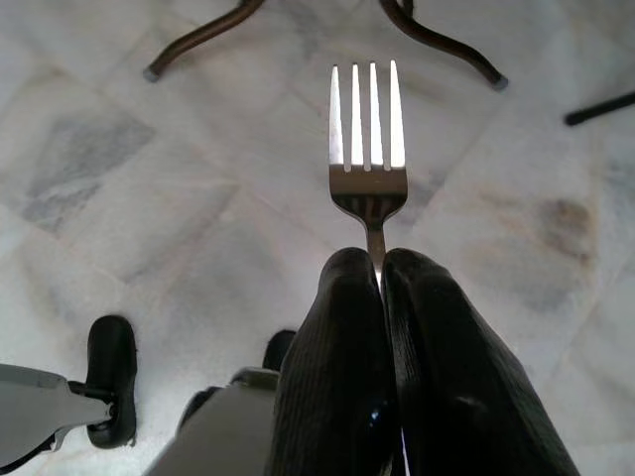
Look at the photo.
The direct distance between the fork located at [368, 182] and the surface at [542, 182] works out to 27 inches.
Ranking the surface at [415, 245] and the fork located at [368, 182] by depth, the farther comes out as the surface at [415, 245].
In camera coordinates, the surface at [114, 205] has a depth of 27 inches.
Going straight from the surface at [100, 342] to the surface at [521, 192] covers 29 inches.
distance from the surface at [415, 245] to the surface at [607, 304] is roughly 13 inches
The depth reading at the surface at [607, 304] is 26 inches.
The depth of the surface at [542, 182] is 27 inches.
